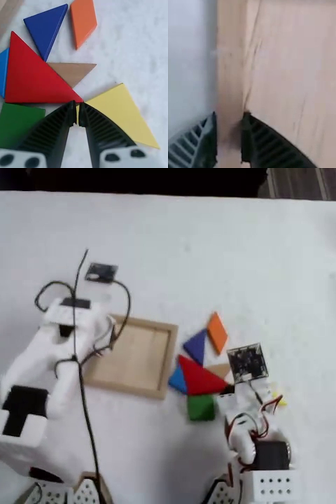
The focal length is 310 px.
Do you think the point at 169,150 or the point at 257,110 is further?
the point at 257,110

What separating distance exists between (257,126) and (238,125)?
1.0cm

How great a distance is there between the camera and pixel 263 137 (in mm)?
115

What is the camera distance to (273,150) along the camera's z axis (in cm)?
10.8

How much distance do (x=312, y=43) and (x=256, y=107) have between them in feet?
0.115

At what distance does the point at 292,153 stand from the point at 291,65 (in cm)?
3.7

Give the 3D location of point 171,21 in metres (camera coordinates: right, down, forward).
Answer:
(-0.029, -0.023, 0.111)

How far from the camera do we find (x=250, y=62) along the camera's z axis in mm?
124

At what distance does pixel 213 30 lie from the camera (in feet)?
0.374

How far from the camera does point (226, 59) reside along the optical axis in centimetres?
11.9

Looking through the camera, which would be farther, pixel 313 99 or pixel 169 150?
pixel 313 99

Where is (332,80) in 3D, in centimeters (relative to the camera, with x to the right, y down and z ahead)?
(3.3, -0.1, 12.9)

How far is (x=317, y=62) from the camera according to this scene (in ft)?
0.412

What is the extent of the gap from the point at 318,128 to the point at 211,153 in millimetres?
49

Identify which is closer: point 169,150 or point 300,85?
point 169,150

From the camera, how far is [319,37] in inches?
4.80

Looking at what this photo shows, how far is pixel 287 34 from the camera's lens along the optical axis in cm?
12.1

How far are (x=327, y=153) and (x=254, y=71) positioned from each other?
0.167 ft

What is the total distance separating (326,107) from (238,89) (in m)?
0.039

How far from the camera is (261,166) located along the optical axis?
10.2cm

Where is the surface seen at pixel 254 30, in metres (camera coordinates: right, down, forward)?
(0.001, -0.020, 0.119)
